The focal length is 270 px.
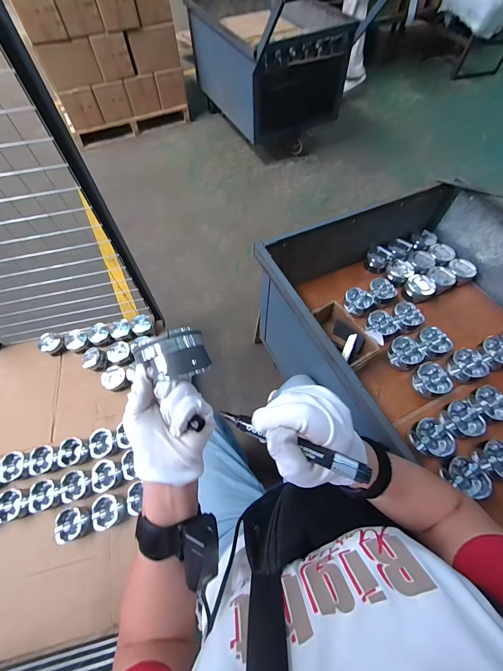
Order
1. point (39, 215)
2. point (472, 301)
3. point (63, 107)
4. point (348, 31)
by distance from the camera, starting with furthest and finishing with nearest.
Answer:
point (63, 107) > point (348, 31) > point (472, 301) > point (39, 215)

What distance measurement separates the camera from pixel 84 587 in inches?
29.75

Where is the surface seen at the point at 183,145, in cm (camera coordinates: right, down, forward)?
(-55.1, -154.4, 220.4)

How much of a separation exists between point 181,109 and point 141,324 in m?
2.09

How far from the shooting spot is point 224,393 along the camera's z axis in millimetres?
1171

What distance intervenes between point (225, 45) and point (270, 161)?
0.65 m

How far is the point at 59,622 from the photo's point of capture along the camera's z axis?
71.2 cm

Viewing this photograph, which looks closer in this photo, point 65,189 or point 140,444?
point 140,444

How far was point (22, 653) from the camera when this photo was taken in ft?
2.24

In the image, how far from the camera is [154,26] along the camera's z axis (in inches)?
71.55

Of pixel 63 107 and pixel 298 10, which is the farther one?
pixel 63 107

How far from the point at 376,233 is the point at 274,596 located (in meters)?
0.96

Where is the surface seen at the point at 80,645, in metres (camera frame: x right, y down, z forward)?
(-0.447, 0.806, 0.708)

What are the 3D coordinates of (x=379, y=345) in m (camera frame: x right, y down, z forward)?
(0.332, 0.025, 0.705)

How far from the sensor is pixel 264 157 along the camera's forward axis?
6.508 feet

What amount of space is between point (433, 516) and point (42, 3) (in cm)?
280.9

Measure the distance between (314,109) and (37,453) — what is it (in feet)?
7.89

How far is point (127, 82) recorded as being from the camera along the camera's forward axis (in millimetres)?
1982

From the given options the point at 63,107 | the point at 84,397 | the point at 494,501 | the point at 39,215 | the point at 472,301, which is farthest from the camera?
the point at 63,107

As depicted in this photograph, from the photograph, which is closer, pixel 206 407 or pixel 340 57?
pixel 206 407

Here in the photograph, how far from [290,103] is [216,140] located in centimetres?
67.8

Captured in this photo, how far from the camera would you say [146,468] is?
27.6 cm

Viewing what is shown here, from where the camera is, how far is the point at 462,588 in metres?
0.20
